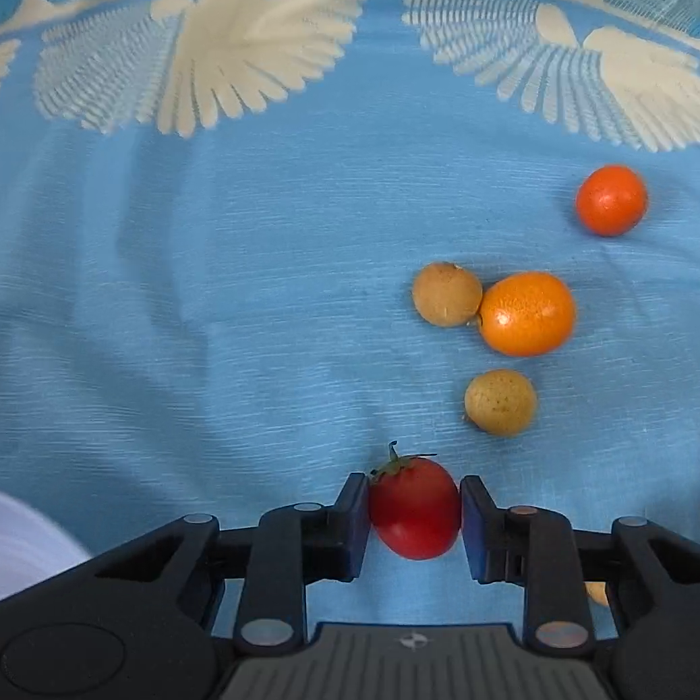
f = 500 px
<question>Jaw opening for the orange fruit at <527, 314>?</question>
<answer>Around 3.9 centimeters.</answer>
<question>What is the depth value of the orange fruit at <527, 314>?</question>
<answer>Around 18.7 centimeters.</answer>
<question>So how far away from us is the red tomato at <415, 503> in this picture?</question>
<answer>Around 13.7 centimeters.</answer>
